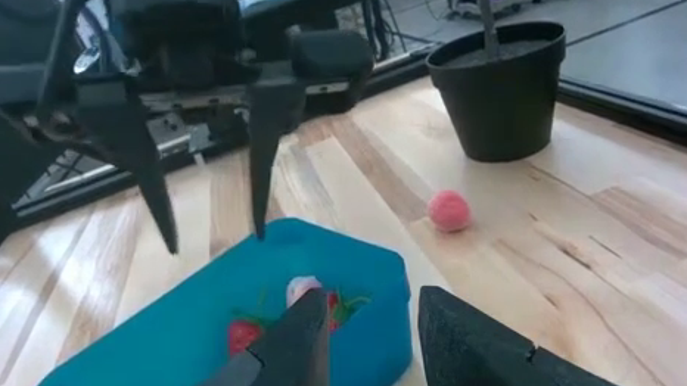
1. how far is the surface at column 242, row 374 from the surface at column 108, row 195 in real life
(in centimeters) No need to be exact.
73 cm
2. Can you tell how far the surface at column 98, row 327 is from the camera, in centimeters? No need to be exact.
41 cm
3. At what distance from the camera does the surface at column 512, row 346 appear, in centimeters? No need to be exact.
7 cm
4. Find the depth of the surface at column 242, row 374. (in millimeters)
64 mm
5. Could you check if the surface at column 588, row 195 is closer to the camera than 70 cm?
yep
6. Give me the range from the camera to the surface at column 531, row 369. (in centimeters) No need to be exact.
7 cm
